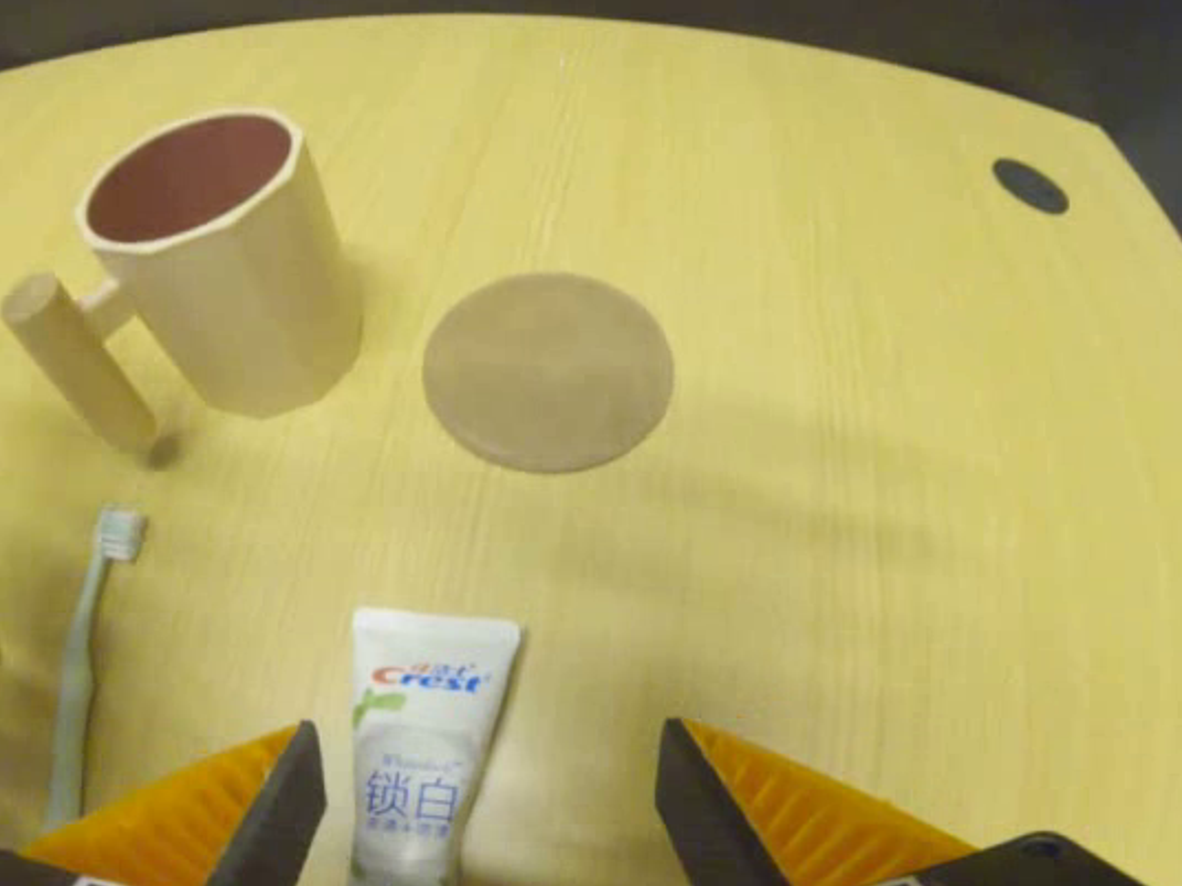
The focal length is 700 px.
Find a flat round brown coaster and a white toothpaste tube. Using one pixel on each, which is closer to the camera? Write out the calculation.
Flat round brown coaster: pixel (547, 371), depth: about 24.0 cm
White toothpaste tube: pixel (413, 816), depth: about 15.5 cm
Comparison: 15.5 < 24.0
Closer: white toothpaste tube
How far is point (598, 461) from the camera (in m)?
0.222
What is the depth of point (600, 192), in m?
0.299
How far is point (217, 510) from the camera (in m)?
0.225
